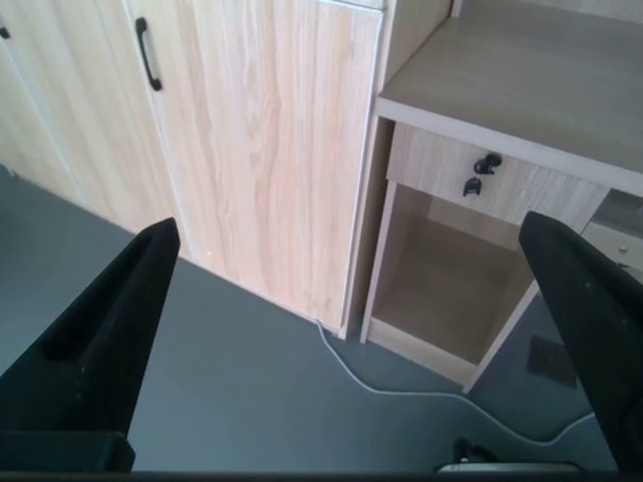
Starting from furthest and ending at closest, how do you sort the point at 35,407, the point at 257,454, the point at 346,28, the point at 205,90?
the point at 257,454, the point at 205,90, the point at 346,28, the point at 35,407

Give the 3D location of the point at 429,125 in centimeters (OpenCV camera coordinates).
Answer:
(14.5, -15.5, 59.9)

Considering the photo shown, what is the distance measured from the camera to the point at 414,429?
0.989 m

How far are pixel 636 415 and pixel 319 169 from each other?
68.5 centimetres

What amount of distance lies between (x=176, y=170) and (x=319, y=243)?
36.5cm

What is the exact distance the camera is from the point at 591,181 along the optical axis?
1.833ft

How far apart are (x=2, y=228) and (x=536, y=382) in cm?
162.7

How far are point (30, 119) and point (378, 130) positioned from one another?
3.292 ft

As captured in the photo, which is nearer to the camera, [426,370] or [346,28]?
[346,28]

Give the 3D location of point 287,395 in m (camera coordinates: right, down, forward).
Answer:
(-0.082, 0.372, 1.038)

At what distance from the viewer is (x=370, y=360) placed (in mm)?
1093

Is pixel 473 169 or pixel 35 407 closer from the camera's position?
pixel 35 407

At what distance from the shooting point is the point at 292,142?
28.95 inches

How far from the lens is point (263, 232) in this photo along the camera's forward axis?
0.952 meters

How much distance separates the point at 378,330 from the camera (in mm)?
1069

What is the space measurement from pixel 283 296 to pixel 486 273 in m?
0.520

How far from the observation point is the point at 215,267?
1.166 m

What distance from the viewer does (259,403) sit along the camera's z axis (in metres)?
1.026

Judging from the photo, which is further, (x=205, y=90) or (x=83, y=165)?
(x=83, y=165)

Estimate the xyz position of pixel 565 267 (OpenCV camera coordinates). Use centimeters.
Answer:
(6.0, 0.7, 11.0)

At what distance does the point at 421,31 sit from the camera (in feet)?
2.241

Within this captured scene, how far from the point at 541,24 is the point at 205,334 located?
993 mm

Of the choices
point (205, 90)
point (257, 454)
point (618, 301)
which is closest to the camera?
point (618, 301)
